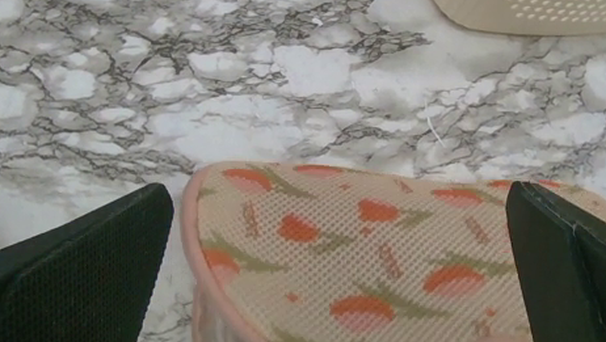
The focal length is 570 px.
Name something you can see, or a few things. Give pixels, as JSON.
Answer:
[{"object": "bag", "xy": [369, 261]}]

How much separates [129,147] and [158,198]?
24.0 cm

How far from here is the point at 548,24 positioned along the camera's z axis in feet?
1.40

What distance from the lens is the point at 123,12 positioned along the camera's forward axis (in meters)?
0.40

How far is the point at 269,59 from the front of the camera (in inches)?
16.02

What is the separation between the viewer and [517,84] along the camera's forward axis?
44.1 cm

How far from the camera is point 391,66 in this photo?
0.42 metres

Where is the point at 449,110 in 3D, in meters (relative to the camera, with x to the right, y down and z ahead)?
(0.111, -0.046, 0.422)

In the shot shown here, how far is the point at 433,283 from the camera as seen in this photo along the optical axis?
26.7cm

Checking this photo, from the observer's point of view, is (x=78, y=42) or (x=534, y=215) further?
(x=78, y=42)

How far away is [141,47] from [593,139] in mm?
353

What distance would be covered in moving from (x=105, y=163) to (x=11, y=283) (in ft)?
0.95

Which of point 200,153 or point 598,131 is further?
point 598,131

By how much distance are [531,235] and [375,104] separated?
293 millimetres

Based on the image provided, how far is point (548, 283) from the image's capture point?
11.5cm

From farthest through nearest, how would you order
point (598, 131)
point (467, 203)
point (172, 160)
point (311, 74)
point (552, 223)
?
point (598, 131) → point (311, 74) → point (172, 160) → point (467, 203) → point (552, 223)

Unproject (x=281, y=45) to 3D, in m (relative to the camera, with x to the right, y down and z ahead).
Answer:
(-0.015, -0.092, 0.412)

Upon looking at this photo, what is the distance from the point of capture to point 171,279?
353 millimetres
